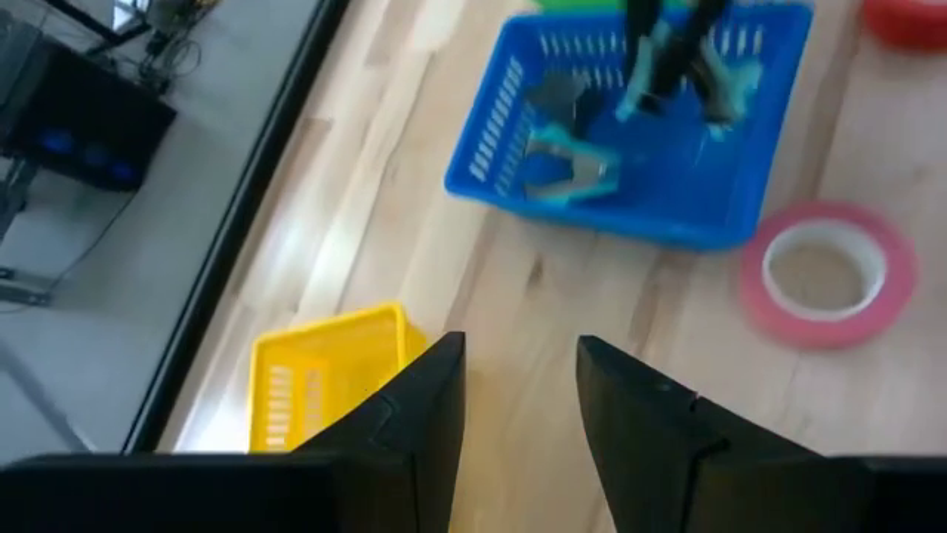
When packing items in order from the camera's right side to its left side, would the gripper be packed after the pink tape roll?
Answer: yes
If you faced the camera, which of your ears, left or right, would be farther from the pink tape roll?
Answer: right
